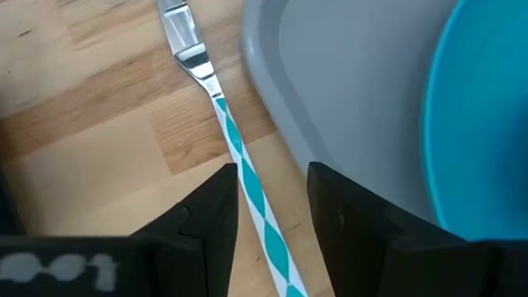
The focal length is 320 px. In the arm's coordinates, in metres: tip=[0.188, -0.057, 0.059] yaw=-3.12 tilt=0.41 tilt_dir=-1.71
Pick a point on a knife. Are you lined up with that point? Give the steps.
Knife: pixel (192, 39)
Going straight down, the gripper lands at: (256, 161)
Gap right in the image ~ -0.037 m
Gap up in the image ~ 0.072 m
Image right, in the arm's axes = (cos(yaw), sin(yaw)) = (cos(-3.12), sin(-3.12)) = (-1.000, -0.022)
Image up, in the arm's axes = (-sin(yaw), cos(yaw)) = (0.022, -1.000)
Move = gap right * image right + gap up * image up = -0.037 * (-1.000, -0.022) + 0.072 * (0.022, -1.000) = (0.039, -0.071) m
Goal = tip + move = (0.188, -0.057) + (0.039, -0.071) = (0.227, -0.128) m
Length of the move = sqrt(0.039**2 + (-0.071)**2) = 0.081 m
Lined up (within 0.02 m)? 0.081 >= 0.02, so no
